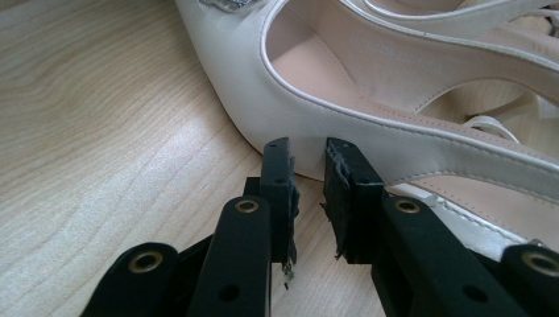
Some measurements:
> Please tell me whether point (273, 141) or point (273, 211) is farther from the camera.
point (273, 141)
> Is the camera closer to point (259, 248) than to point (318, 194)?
yes
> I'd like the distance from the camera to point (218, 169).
roughly 0.124 metres
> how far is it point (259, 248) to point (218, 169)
roughly 0.072 metres
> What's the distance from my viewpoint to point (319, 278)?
roughly 0.123 metres
